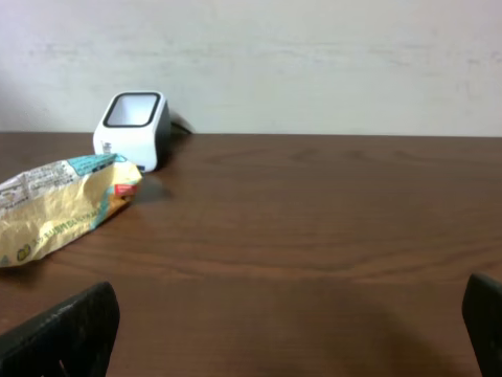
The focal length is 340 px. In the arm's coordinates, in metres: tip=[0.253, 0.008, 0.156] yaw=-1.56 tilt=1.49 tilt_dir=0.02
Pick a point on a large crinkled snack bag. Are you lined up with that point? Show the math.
Large crinkled snack bag: at (53, 202)
Where the gripper would land if lowered straight down: below the picture
Gap right in the picture ≈ -0.241 m
Gap up in the picture ≈ 0.226 m
Picture right, in the arm's axes = (cos(yaw), sin(yaw)) = (cos(-1.56), sin(-1.56)) = (0.011, -1.000)
Picture up, in the arm's axes = (-sin(yaw), cos(yaw)) = (1.000, 0.011)
Move = gap right × picture right + gap up × picture up = -0.241 × (0.011, -1.000) + 0.226 × (1.000, 0.011) = (0.223, 0.243) m
Goal = tip + move = (0.253, 0.008) + (0.223, 0.243) = (0.476, 0.251) m
Distance to move = √(0.223² + 0.243²) = 0.330 m
Lined up (within 0.02 m)? 0.330 ≥ 0.02, so no
